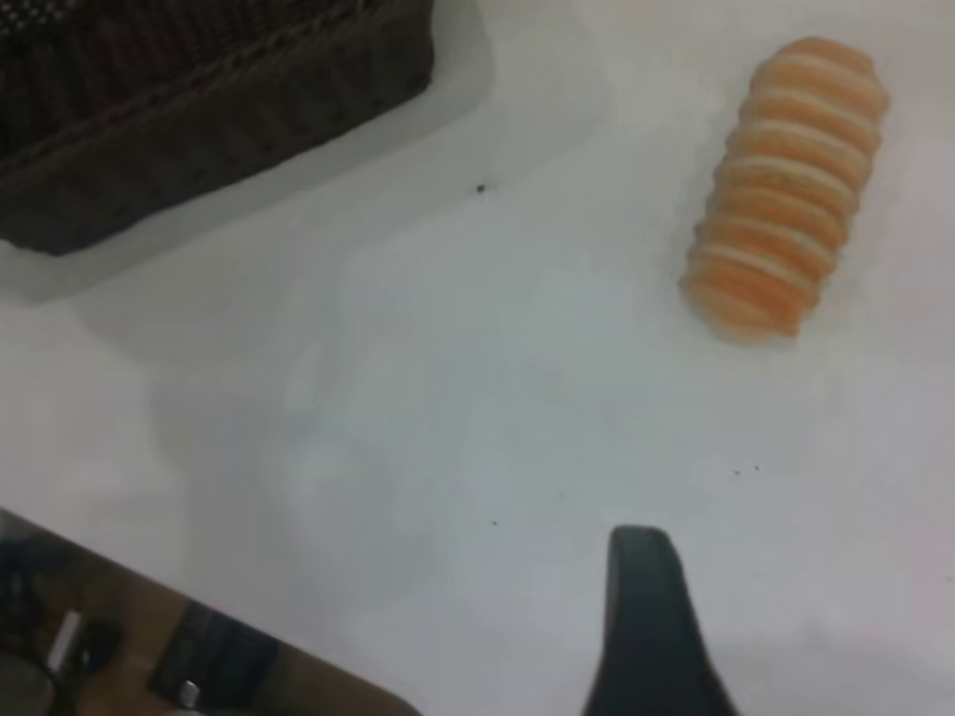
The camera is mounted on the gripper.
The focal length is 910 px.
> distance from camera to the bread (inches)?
15.7
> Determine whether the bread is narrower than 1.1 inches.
No
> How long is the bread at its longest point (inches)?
5.7
